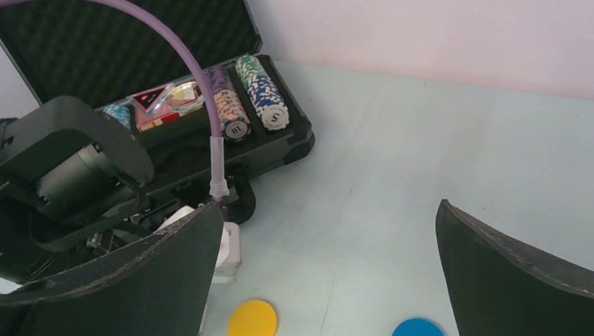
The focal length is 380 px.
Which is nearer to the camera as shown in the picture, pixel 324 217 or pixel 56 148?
pixel 56 148

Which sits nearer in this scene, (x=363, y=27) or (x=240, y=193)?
(x=240, y=193)

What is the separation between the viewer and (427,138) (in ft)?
1.61

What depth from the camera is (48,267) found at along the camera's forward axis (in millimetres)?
257

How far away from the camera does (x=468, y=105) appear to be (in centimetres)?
51.5

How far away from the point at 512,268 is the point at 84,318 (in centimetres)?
8.8

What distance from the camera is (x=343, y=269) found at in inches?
15.62

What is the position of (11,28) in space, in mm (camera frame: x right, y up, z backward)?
(-383, 187, -547)

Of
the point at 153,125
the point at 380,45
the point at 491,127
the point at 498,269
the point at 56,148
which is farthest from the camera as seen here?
the point at 380,45

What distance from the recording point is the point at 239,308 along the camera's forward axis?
1.289ft

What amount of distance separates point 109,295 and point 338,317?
1.049 ft

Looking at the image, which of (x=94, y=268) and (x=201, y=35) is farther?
(x=201, y=35)

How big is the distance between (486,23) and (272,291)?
42.5cm

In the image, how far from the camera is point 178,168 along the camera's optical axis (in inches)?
18.96

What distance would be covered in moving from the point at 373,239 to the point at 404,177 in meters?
0.09

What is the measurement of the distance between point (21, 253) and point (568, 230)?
46.0cm

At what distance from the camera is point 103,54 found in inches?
23.12

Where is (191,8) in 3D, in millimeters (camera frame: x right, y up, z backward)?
(-157, 239, -586)

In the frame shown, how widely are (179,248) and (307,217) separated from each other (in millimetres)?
343

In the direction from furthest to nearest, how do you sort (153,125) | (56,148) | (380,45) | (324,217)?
(380,45) → (153,125) → (324,217) → (56,148)

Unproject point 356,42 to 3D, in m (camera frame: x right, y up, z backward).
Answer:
(0.096, 0.198, -0.599)

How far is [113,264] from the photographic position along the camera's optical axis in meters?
0.09

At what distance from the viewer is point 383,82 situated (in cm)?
58.7
